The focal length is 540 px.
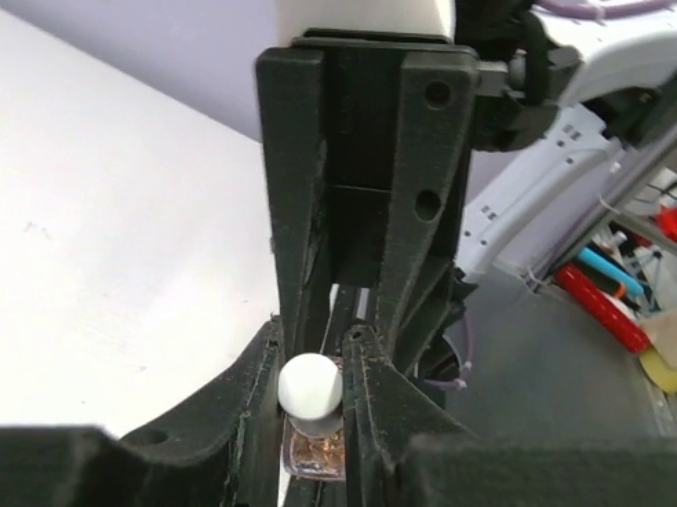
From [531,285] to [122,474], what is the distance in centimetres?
93.4

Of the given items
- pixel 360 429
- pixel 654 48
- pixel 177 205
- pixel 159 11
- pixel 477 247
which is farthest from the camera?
pixel 159 11

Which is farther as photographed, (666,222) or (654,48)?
(666,222)

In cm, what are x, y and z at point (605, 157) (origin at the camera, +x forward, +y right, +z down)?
(49.5, 24.6, -8.8)

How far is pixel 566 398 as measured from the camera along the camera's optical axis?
73.9cm

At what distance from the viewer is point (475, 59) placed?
6.35 inches

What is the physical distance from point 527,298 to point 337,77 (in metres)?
0.776

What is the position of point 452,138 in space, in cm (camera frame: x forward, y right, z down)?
(16.2, 3.4, -3.4)

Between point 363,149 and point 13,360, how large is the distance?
395 mm

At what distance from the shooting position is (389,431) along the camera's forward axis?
0.252ft

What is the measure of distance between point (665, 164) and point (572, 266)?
0.260m

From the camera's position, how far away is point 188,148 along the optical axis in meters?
0.753

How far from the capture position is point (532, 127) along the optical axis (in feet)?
0.966

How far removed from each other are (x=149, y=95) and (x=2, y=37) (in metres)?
0.199

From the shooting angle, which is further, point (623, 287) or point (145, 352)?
point (623, 287)

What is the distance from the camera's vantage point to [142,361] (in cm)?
49.5

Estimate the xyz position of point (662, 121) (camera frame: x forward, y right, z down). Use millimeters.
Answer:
(458, 277, -113)

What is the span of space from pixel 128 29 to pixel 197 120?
0.550 feet

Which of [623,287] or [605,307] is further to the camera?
[623,287]

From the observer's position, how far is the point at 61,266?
1.728 ft

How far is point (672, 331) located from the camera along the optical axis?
33.71 inches

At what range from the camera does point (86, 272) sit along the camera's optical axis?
535mm

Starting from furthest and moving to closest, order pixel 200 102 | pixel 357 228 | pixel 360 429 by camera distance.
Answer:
pixel 200 102
pixel 357 228
pixel 360 429
